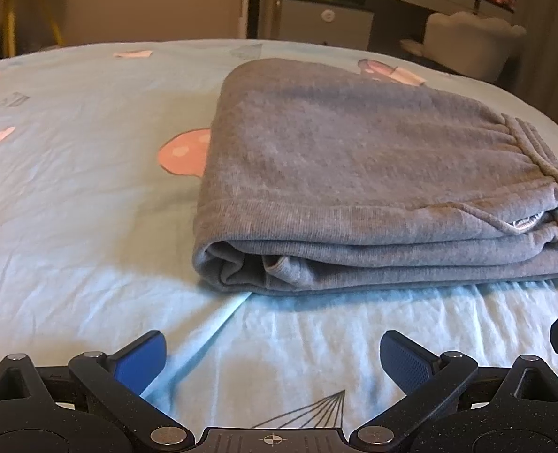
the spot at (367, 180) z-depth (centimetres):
23.5
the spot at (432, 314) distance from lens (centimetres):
20.8
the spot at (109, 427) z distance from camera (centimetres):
5.7
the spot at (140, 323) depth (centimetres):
18.0
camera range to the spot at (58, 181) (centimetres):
26.2
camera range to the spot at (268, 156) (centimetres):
22.6
